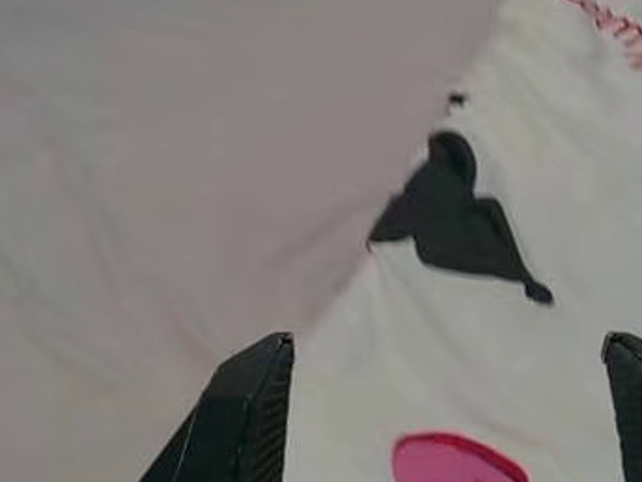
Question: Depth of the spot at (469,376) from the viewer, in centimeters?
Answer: approx. 39.9 centimeters

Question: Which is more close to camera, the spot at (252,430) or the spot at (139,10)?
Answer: the spot at (252,430)

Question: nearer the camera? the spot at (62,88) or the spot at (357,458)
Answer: the spot at (357,458)

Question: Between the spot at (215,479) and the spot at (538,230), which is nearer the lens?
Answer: the spot at (215,479)

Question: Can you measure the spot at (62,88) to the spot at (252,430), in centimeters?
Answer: approx. 84.0 centimeters

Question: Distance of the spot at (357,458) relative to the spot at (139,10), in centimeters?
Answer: approx. 70.5 centimeters

